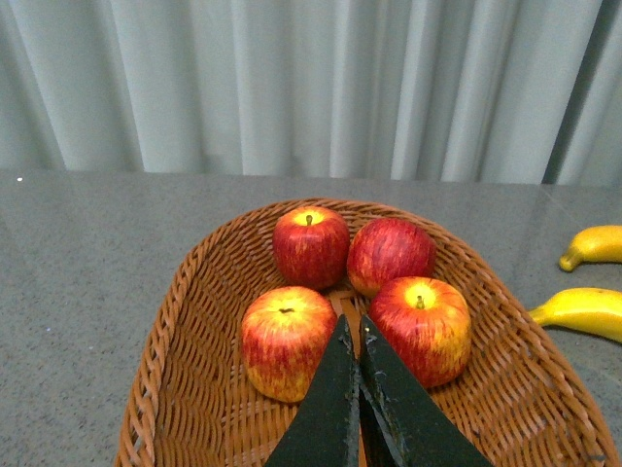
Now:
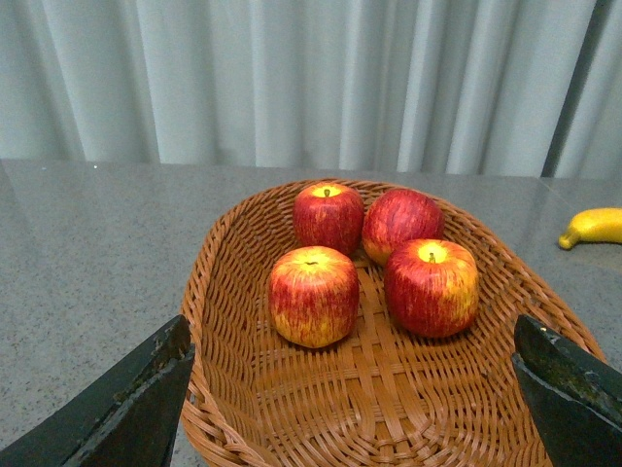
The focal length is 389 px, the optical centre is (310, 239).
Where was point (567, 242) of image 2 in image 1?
[568, 264]
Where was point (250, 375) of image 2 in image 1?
[218, 437]
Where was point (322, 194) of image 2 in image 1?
[303, 221]
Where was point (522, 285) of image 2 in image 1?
[518, 333]
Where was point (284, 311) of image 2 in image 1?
[256, 366]
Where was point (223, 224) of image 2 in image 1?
[195, 257]
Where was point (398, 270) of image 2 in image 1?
[383, 318]
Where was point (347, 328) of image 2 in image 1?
hidden
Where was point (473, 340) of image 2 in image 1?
[465, 389]
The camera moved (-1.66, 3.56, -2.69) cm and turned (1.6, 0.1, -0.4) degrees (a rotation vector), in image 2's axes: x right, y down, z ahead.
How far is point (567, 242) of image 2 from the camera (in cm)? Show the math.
In image 1: (568, 264)
Lens distortion: small
Corrected for the turn = (568, 264) rotated by (-1.6, -0.1, 0.4) degrees = (567, 277)
Parallax in y = 277 - 242 = 35 px
Pixels from centre = 277 - 239 = 38 px
Depth = (focal length · move down - pixels from centre · move ahead) / parallax = (389 · 3.56 - 38 · (-2.69)) / 35 = (1384.84 - (-102.22)) / 35 = 1487.06 / 35 = 42.5 cm
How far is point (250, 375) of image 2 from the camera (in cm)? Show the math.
In image 1: (218, 437)
Lens distortion: small
Corrected for the turn = (218, 437) rotated by (-1.6, -0.1, 0.4) degrees = (214, 450)
Parallax in y = 450 - 375 = 75 px
Pixels from centre = 450 - 239 = 211 px
Depth = (focal length · move down - pixels from centre · move ahead) / parallax = (389 · 3.56 - 211 · (-2.69)) / 75 = (1384.84 - (-567.59)) / 75 = 1952.43 / 75 = 26.0 cm
